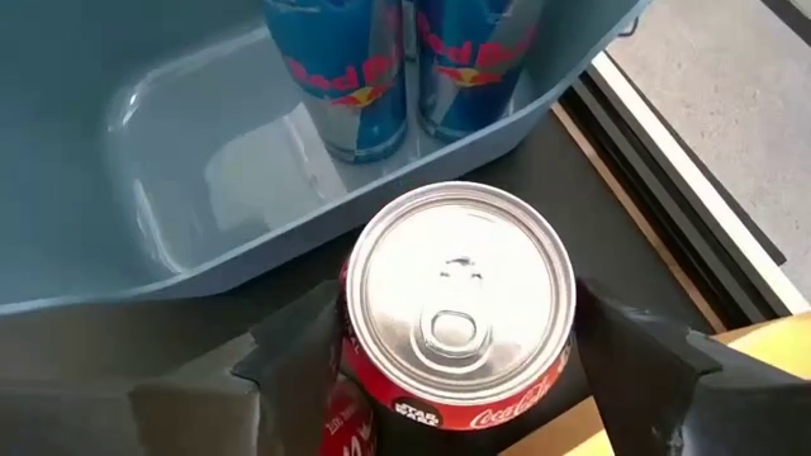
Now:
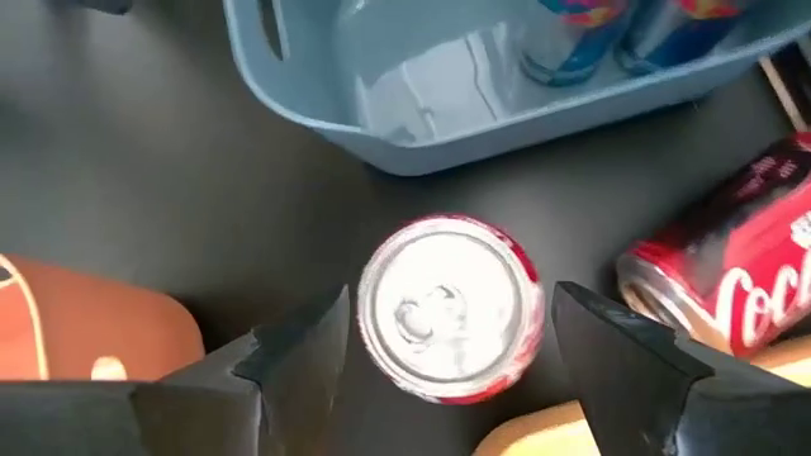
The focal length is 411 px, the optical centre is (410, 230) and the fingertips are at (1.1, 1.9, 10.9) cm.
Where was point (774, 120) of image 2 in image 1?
[580, 159]
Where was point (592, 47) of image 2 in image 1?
[385, 119]
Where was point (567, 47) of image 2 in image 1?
[352, 127]
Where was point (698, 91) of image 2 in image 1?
[511, 144]
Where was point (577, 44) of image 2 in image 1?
[359, 124]
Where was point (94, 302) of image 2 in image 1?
out of view
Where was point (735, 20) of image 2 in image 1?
[514, 74]
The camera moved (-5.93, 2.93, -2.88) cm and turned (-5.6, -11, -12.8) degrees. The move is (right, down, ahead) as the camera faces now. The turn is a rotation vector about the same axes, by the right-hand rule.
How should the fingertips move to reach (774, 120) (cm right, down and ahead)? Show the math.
Same point in image 1: (580, 159)
Lens distortion: small
Corrected for the turn = (580, 159) rotated by (5.6, 11, 12.8) degrees = (704, 161)
Disparity in x = 704 − 774 = -70 px
Pixels from centre = 704 − 410 = 294 px
Depth = (focal length × move right − pixels from centre × move ahead) / disparity = (411 × (-5.93) − 294 × (-2.88)) / (-70) = (-2437.23 − (-846.72)) / (-70) = -1590.51 / (-70) = 22.7 cm
Right of the camera ≈ 20.4 cm
Down from the camera ≈ -6.2 cm
From the fingertips = (right, down, depth) − fingertips = (20.4, -6.2, 22.7) − (1.1, 1.9, 10.9) = (19.3, -8.1, 11.8) cm
Between the fingers? no
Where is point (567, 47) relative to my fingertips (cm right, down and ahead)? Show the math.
Same point in image 1: (352, 127)
Lens distortion: small
Corrected for the turn = (352, 127) rotated by (5.6, 11, 12.8) degrees = (460, 82)
Disparity in x = 460 − 567 = -107 px
Pixels from centre = 460 − 410 = 50 px
Depth = (focal length × move right − pixels from centre × move ahead) / disparity = (411 × (-5.93) − 50 × (-2.88)) / (-107) = (-2437.23 − (-144)) / (-107) = -2293.23 / (-107) = 21.4 cm
Right of the camera ≈ 8.3 cm
Down from the camera ≈ -9.7 cm
From the fingertips = (right, down, depth) − fingertips = (8.3, -9.7, 21.4) − (1.1, 1.9, 10.9) = (7.2, -11.6, 10.5) cm
Between the fingers? no
